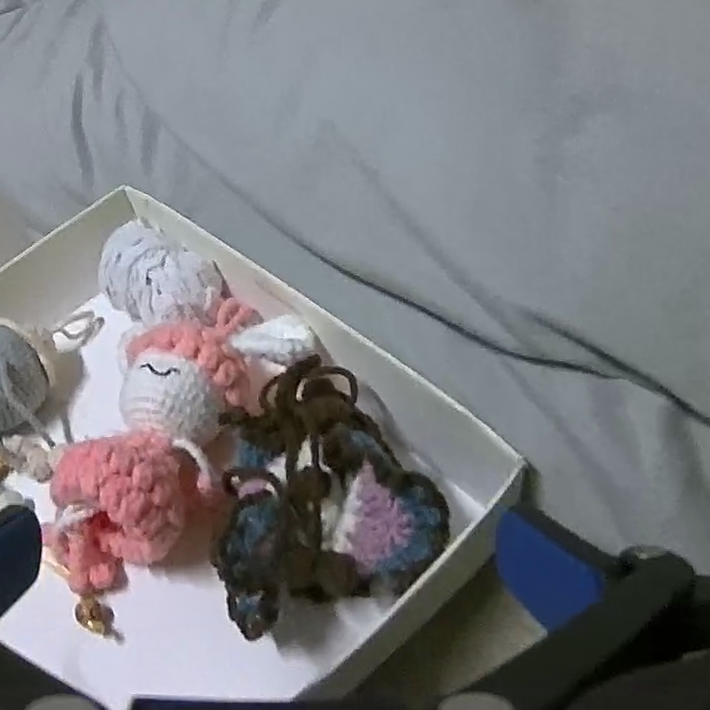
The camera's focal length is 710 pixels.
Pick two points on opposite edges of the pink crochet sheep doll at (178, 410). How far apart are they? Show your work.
True size: about 14.3 cm
Opposite edges: (69, 579), (247, 306)
Size in pixels = sqrt((247 - 69)^2 + (579 - 306)^2) = 326 px
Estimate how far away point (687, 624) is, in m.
0.07
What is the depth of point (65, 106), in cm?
42.6
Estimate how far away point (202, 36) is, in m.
0.34
